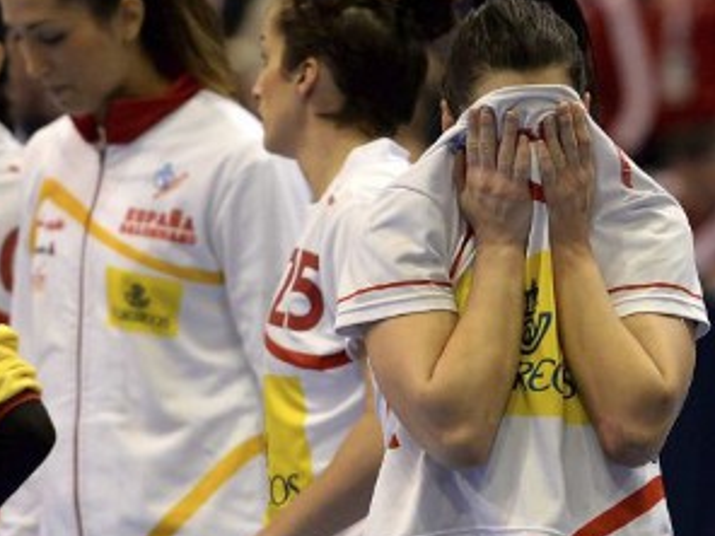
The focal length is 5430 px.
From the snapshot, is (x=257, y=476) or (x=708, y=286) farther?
(x=708, y=286)

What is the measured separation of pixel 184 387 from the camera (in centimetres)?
1000

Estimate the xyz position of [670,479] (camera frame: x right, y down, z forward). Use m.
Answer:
(1.17, 0.79, 20.34)

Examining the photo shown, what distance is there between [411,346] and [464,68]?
1.73 ft

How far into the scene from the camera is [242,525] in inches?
391

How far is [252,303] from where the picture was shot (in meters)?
9.87

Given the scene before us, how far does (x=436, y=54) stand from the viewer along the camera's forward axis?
11.5 m

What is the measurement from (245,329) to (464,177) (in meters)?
2.44

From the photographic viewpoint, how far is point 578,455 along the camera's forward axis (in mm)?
7417

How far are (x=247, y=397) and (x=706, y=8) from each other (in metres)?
15.6

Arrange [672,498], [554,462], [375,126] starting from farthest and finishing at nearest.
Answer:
[672,498], [375,126], [554,462]

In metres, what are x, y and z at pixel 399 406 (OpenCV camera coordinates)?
(0.06, 0.19, 7.34)

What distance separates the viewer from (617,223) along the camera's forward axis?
755 centimetres

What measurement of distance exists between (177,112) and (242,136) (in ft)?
0.64

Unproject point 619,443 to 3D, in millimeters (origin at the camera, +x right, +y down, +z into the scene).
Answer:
(353, 236, 7316)

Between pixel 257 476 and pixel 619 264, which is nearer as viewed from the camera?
pixel 619 264

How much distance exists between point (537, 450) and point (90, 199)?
303cm

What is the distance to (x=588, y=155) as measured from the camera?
744 cm

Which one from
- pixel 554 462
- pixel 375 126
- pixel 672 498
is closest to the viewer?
pixel 554 462

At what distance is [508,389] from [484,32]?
58cm

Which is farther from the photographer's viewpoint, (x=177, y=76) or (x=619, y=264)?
(x=177, y=76)

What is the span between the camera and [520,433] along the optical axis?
7396 mm

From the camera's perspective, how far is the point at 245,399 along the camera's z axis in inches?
394
